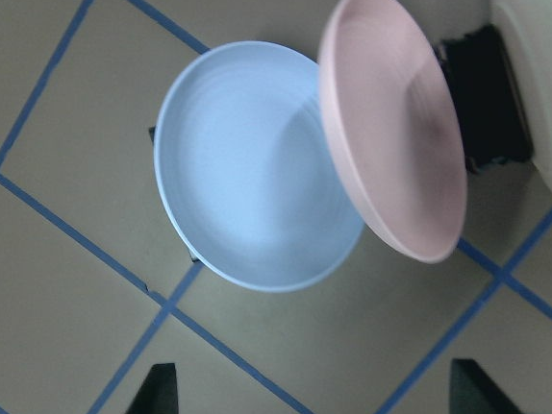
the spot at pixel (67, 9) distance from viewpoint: 444 millimetres.
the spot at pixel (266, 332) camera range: 468 millimetres.
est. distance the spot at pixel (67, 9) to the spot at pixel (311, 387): 460 millimetres.
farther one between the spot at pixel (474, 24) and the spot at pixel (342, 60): The spot at pixel (474, 24).
